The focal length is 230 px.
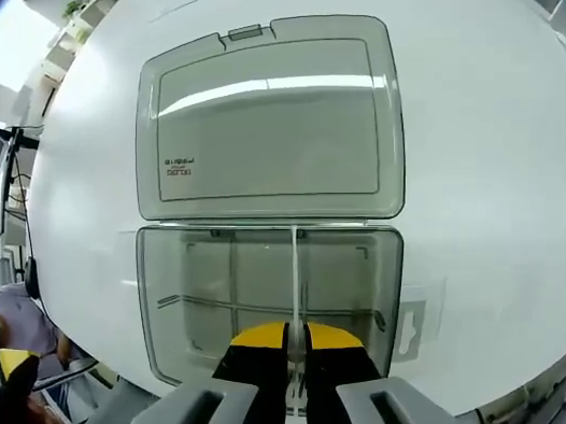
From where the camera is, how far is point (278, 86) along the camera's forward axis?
115 mm

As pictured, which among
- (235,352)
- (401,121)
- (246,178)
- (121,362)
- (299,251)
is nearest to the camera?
(235,352)

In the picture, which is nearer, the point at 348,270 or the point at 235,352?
the point at 235,352

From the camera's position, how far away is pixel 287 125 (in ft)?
0.389

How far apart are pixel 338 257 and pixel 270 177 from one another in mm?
72

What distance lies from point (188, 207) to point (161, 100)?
79mm

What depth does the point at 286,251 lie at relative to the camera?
15.7 centimetres

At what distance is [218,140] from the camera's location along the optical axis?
128mm

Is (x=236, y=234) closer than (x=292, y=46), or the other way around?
(x=292, y=46)

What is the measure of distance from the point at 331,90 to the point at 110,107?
317mm

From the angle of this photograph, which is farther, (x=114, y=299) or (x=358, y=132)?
(x=114, y=299)

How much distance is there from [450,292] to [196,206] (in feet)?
0.636

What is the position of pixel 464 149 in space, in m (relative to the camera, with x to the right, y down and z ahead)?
(0.150, -0.055, 0.139)

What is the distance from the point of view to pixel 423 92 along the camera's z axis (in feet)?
0.496

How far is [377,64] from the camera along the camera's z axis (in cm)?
9.8

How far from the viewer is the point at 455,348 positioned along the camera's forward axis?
12.1 cm

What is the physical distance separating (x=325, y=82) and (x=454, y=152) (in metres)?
0.122

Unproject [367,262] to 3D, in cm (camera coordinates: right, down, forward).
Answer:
(5.8, 3.4, 14.5)

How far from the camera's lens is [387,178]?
0.357 feet

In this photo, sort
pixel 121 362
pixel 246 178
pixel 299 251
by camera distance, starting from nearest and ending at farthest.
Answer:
pixel 246 178, pixel 299 251, pixel 121 362

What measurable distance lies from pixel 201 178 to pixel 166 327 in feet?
0.391

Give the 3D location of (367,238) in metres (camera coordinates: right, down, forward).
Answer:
(0.058, 0.018, 0.148)

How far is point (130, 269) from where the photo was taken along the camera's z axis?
0.615 feet
